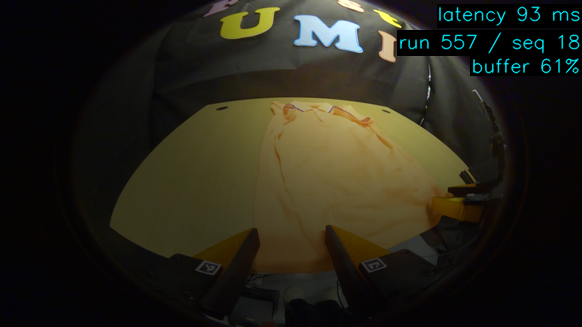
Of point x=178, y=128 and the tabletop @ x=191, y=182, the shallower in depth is the tabletop @ x=191, y=182.
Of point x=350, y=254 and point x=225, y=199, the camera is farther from point x=225, y=199.
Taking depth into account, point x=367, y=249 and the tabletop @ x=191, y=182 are 27.9 cm apart.
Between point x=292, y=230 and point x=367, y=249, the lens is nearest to point x=367, y=249.
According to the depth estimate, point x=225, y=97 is 69.3 cm from the camera.
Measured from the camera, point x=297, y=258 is 13.3 cm away.
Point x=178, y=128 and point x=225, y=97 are 40.4 cm apart.
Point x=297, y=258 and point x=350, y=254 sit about 7.3 cm from each other.
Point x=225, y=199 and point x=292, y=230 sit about 11.1 cm from each other.
